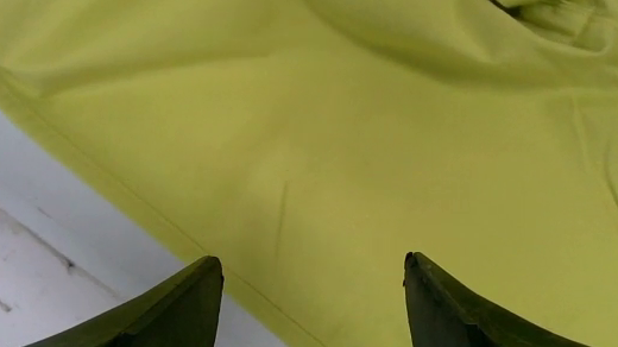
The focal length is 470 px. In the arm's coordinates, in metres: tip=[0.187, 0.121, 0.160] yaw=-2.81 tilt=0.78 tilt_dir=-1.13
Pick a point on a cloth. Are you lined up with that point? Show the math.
Cloth: at (339, 69)
Spot straight below the gripper: (346, 213)
Offset right in the picture ≈ -0.002 m
Offset up in the picture ≈ 0.082 m
Picture right, in the arm's axes = (cos(yaw), sin(yaw)) = (cos(-2.81), sin(-2.81)) = (-0.946, -0.326)
Picture up, in the arm's axes = (-sin(yaw), cos(yaw)) = (0.326, -0.946)
Move = offset right × picture right + offset up × picture up = -0.002 × (-0.946, -0.326) + 0.082 × (0.326, -0.946) = (0.029, -0.077) m
Goal = tip + move = (0.187, 0.121) + (0.029, -0.077) = (0.216, 0.044) m
Length of the move = √(0.029² + (-0.077)²) = 0.082 m
Lined up (within 0.02 m)? 0.082 ≥ 0.02, so no
